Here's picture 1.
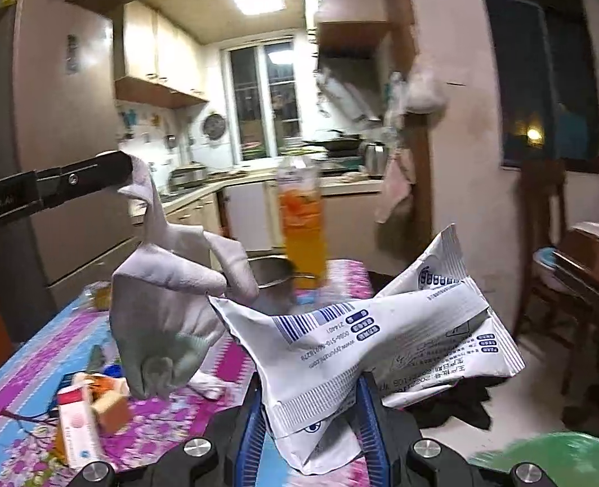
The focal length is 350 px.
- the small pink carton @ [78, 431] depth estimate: 28.8 cm
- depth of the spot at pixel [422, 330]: 13.5 cm
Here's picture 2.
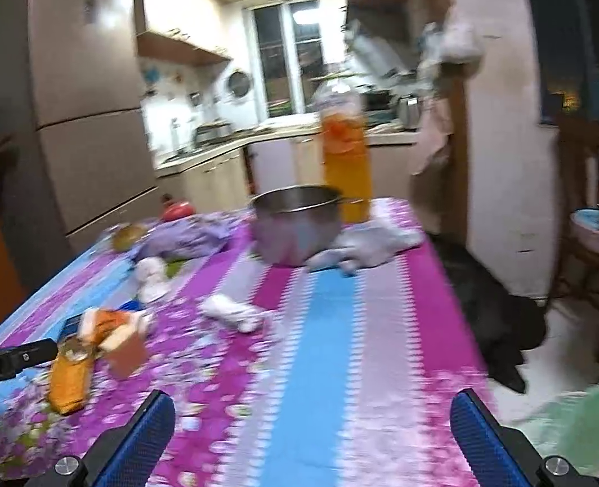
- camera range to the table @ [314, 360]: 30.3 cm
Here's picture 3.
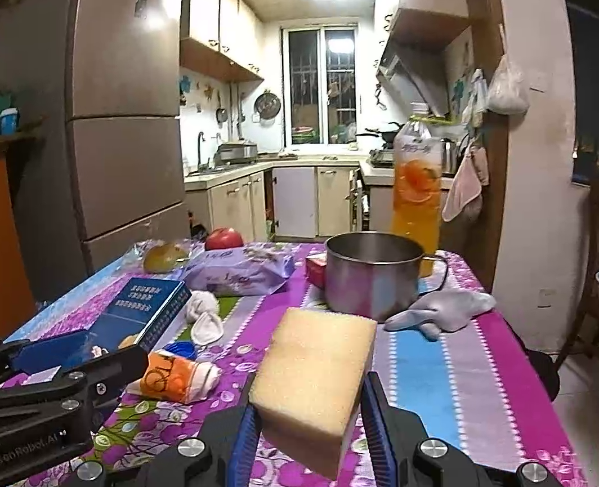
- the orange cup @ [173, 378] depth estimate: 29.4 cm
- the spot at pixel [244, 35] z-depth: 250.9 cm
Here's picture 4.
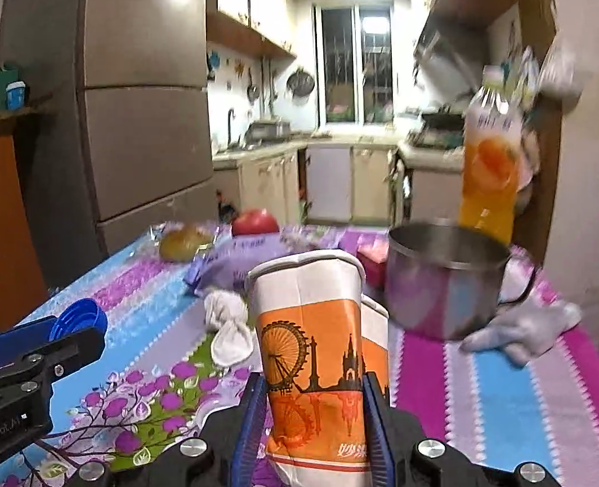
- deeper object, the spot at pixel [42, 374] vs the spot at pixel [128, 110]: the spot at pixel [128, 110]
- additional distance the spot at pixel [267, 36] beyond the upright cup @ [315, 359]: 213.0 cm
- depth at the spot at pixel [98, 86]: 68.8 cm
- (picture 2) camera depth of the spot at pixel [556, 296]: 139.4 cm
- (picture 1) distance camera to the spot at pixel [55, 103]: 89.9 cm
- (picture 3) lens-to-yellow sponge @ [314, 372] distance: 9.6 cm
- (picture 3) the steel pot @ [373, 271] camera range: 41.2 cm
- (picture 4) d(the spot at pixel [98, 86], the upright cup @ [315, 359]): 88.5 cm
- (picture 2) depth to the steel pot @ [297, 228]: 46.9 cm
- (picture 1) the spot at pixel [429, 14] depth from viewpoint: 118.0 cm
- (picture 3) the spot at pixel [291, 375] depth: 9.6 cm
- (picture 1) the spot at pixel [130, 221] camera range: 137.2 cm
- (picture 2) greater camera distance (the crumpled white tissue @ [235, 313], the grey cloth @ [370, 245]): the grey cloth
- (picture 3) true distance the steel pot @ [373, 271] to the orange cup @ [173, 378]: 25.7 cm
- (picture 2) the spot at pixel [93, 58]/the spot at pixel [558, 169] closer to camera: the spot at pixel [93, 58]
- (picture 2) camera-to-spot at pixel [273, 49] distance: 317.7 cm
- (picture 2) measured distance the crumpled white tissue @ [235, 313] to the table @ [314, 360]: 10.6 cm
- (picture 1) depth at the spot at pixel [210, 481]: 6.7 cm
